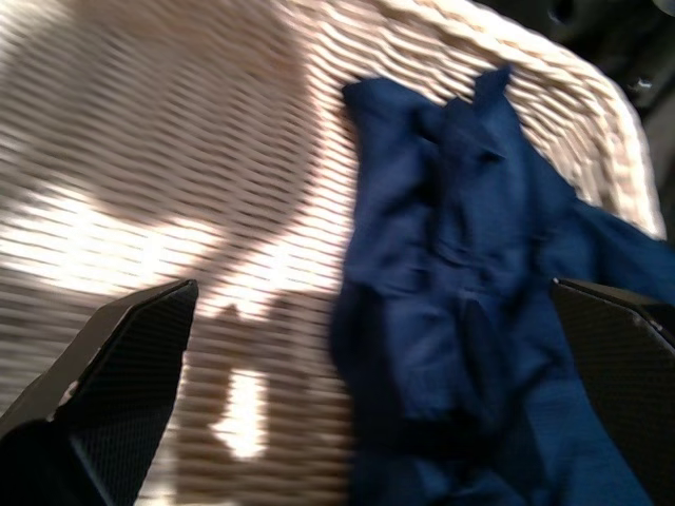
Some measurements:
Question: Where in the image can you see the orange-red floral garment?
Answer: I don't see the orange-red floral garment anywhere in the frame.

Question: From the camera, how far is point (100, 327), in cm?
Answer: 7.6 centimetres.

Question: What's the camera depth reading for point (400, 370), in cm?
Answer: 13.4 centimetres.

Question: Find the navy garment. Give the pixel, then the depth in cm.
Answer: (464, 274), 14.3 centimetres

